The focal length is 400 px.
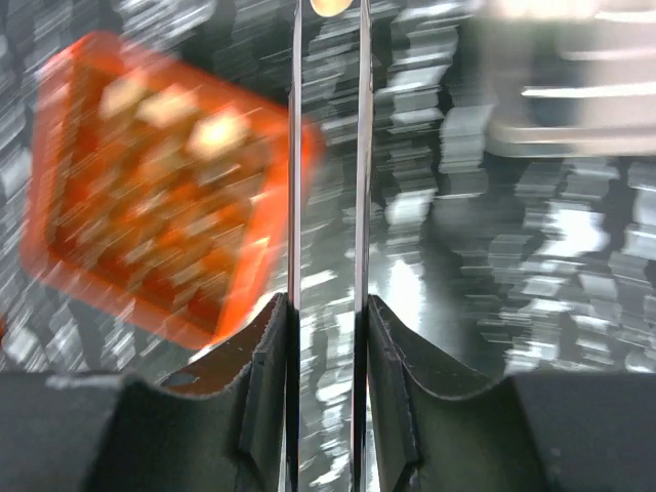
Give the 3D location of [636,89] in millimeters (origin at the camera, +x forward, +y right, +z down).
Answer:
(271, 208, -110)

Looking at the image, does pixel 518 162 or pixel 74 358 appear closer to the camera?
pixel 518 162

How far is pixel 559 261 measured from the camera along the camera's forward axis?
31.0 centimetres

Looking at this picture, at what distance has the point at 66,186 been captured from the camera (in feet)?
1.09

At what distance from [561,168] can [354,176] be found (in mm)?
154

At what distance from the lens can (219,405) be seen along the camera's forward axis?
0.05 metres

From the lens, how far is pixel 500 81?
284mm

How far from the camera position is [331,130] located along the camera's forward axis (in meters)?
0.32

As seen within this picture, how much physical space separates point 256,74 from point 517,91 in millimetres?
196

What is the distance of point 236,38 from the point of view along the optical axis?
311 mm

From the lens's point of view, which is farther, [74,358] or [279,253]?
[74,358]

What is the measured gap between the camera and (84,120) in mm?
319

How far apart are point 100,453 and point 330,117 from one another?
12.07 inches

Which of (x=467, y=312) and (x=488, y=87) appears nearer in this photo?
(x=488, y=87)

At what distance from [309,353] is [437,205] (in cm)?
17.4

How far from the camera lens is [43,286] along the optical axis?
405mm

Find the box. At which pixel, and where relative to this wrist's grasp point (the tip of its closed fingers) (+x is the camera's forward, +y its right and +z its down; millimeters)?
(154, 186), offset (190, -149, -74)

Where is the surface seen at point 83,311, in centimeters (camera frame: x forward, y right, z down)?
(40.4, -25.2, 6.2)
